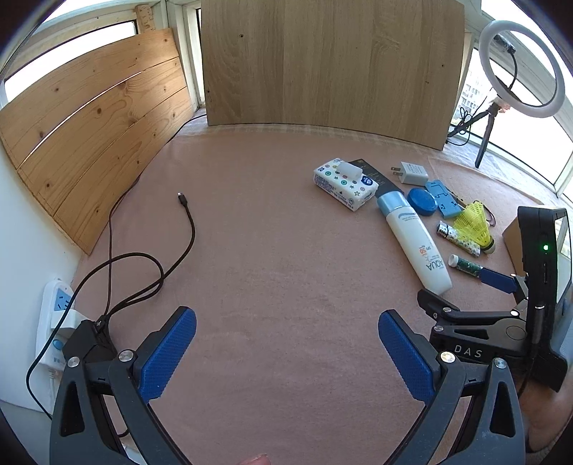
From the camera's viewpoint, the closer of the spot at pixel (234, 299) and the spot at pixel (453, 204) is the spot at pixel (234, 299).
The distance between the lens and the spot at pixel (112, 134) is 24.5 centimetres.
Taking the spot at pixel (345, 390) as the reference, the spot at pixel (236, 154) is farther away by 19.1 centimetres.
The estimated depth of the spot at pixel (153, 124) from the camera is 33.9 centimetres.
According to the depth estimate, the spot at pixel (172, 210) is 28.1 centimetres from the camera.
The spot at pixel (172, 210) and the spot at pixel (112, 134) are 18.7 centimetres apart.
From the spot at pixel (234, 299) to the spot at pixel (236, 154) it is 25.5 centimetres.
